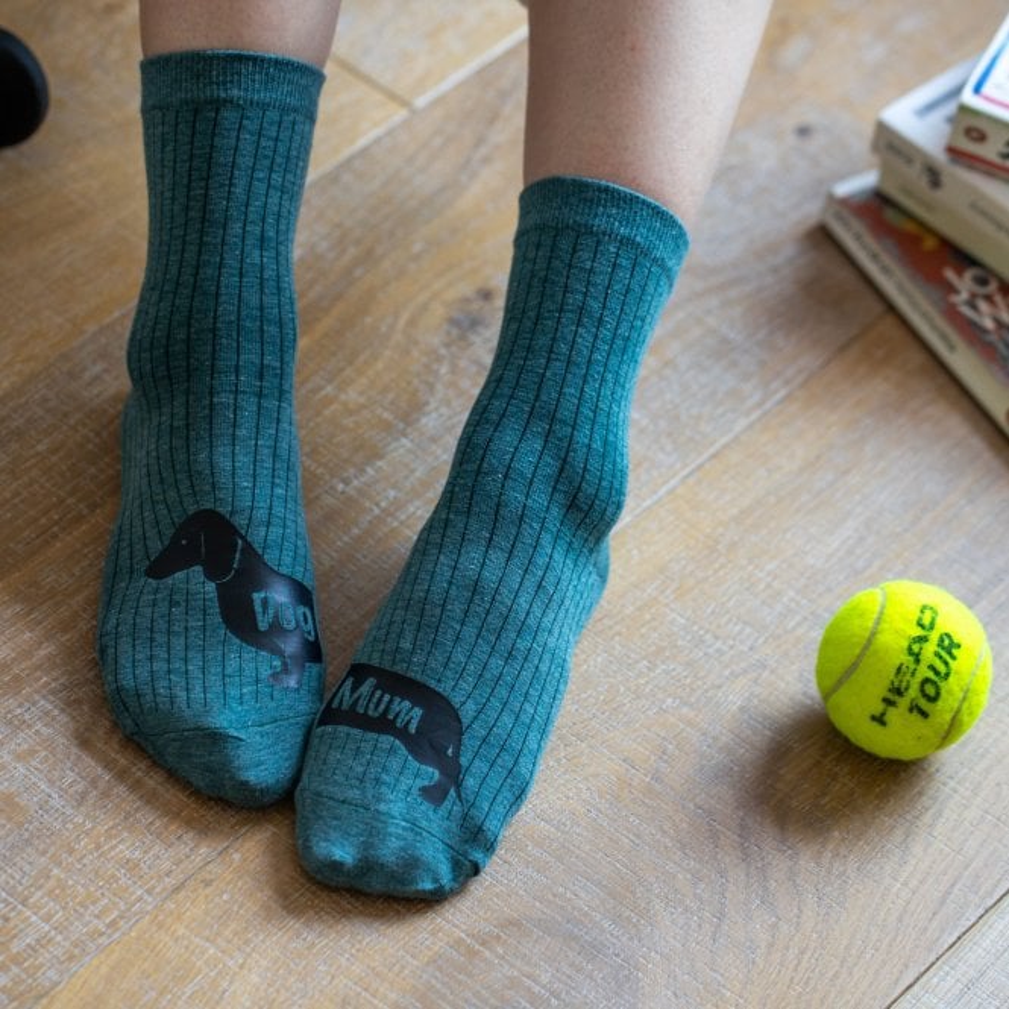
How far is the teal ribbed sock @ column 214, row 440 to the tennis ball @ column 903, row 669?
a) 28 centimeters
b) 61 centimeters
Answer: a
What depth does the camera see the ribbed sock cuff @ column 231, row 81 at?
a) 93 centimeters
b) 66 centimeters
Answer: a
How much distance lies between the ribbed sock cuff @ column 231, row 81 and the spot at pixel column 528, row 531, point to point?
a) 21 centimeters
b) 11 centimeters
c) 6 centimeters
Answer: a
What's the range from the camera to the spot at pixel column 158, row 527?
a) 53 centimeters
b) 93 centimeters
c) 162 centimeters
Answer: b
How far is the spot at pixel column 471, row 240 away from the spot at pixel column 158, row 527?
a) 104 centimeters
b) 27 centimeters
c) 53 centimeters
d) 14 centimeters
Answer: b
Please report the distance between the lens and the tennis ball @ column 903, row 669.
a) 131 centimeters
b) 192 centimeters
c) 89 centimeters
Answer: c
